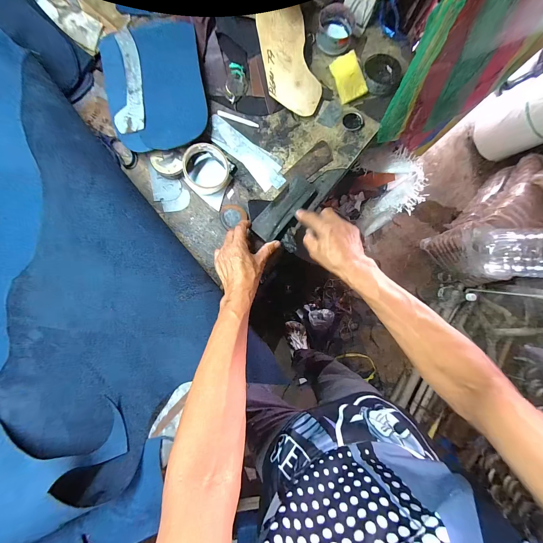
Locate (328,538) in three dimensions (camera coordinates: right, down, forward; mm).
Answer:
(59, 276, 258)

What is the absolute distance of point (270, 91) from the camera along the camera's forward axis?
1.628 feet

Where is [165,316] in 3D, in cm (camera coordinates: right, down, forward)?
(-17.7, 7.5, 41.5)

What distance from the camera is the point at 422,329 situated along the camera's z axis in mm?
345

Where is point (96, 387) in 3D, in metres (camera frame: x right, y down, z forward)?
(-0.296, 0.198, 0.424)

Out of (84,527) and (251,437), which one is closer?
(84,527)

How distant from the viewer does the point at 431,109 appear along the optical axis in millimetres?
507

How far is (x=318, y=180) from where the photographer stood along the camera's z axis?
1.677 ft

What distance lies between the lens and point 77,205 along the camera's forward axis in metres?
0.423

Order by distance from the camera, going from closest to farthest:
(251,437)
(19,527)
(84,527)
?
(19,527) → (84,527) → (251,437)

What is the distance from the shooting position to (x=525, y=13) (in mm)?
408

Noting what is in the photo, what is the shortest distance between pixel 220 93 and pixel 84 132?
27.6cm

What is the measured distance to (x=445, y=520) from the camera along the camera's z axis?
0.223 m

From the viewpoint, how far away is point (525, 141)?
1202 mm

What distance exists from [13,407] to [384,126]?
867mm

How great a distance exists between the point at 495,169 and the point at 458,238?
556 mm

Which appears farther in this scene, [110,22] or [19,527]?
[110,22]

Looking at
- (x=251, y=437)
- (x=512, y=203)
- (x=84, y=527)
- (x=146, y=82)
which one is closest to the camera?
(x=84, y=527)

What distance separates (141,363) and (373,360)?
1214 millimetres

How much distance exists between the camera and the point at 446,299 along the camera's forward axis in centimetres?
125.8

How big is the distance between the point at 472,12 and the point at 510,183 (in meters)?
1.178

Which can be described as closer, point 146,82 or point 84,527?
point 84,527

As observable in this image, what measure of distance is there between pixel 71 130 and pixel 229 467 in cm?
55.3
